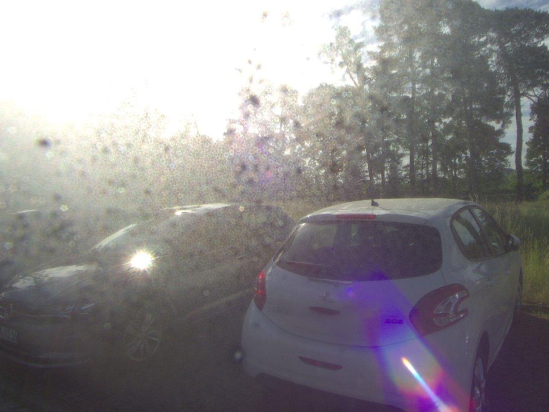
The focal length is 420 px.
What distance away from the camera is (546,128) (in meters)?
37.9

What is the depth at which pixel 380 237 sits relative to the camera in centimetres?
282

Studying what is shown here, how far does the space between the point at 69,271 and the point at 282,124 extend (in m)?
54.1

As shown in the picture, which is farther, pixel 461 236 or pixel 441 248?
pixel 461 236

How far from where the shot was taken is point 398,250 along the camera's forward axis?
104 inches

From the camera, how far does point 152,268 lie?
13.6 ft

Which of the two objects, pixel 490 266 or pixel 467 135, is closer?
pixel 490 266

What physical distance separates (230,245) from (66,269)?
1695 millimetres

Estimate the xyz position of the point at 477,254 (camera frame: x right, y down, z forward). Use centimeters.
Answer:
(150, 34, 299)

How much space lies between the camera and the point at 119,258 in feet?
14.1

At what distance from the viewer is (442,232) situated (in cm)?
267

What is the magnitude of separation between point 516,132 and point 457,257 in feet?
145

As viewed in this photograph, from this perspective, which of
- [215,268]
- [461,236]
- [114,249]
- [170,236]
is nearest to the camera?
[461,236]

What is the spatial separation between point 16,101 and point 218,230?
1536 cm

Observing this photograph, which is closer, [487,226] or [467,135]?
[487,226]

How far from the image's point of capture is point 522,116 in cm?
3923

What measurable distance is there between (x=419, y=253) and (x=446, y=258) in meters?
0.16

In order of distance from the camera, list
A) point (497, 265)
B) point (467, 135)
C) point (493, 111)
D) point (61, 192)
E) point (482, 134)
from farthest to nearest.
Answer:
point (61, 192) → point (467, 135) → point (482, 134) → point (493, 111) → point (497, 265)

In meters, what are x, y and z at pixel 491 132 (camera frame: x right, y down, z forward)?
(24.87, -8.11, 46.40)

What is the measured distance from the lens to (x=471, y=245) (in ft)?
9.32

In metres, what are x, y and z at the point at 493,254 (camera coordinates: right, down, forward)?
(1.74, 0.37, 3.22)

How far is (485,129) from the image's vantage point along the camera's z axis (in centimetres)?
4780

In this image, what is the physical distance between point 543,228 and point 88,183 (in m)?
30.8
